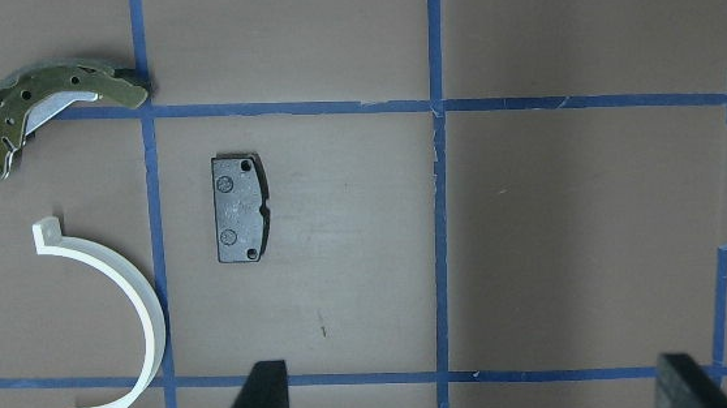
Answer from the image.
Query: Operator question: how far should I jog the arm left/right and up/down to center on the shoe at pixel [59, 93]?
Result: 29.6 centimetres to the left, 7.1 centimetres up.
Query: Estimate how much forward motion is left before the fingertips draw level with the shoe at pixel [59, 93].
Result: 32.1 centimetres.
